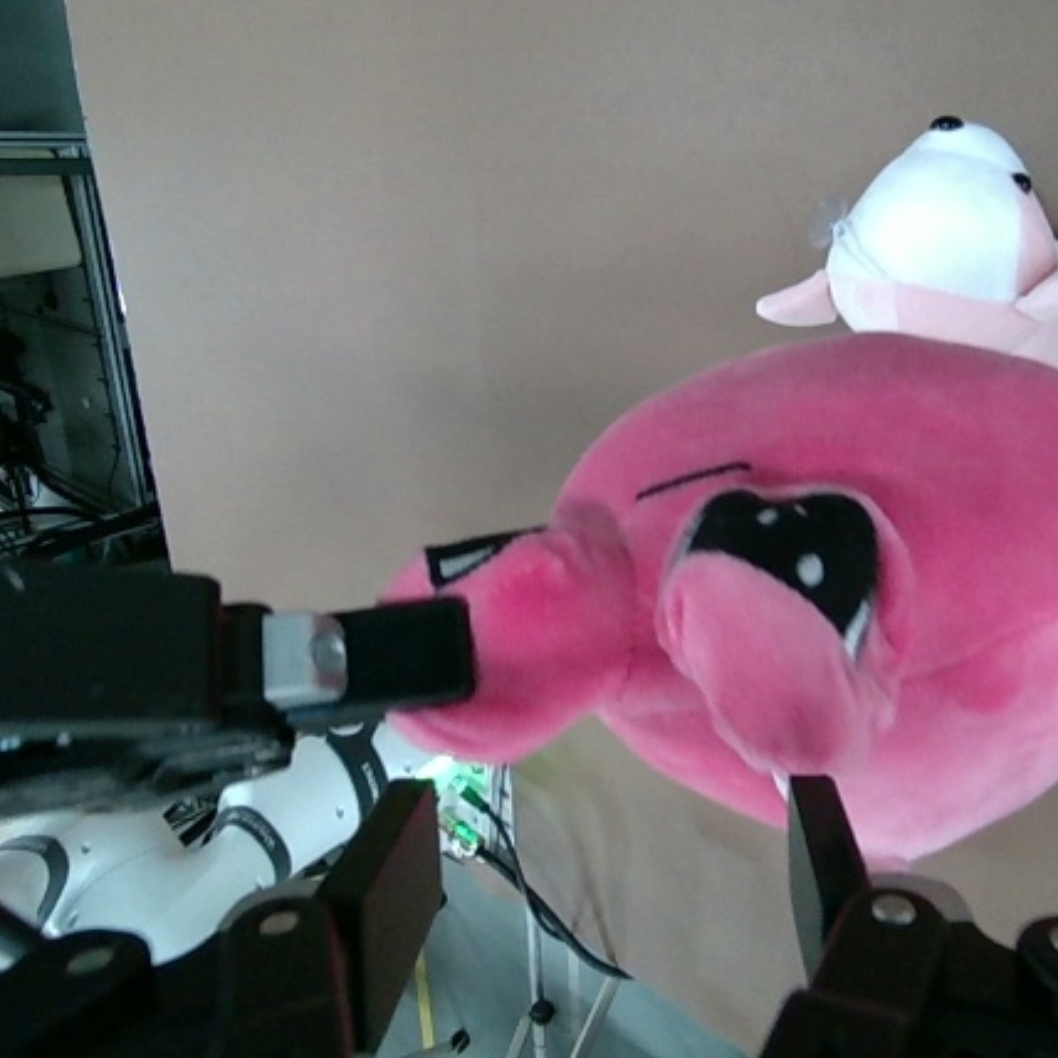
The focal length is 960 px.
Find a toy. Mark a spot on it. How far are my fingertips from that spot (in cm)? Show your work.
Where the fingertips would meet: pixel (610, 816), depth ≈ 16.4 cm
Toy: pixel (965, 589), depth ≈ 21.3 cm
Ahead = object depth − fingertip depth = 21.3 − 16.4 = 4.9 cm
Right of the fingertips ≈ 7.6 cm
Down from the fingertips ≈ -3.3 cm
Distance = √(ahead² + right² + down²) = √(4.9² + 7.6² + (-3.3)²) = 9.6 cm
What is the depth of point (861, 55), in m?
0.585
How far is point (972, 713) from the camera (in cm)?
21.5
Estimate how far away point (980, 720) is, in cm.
21.6
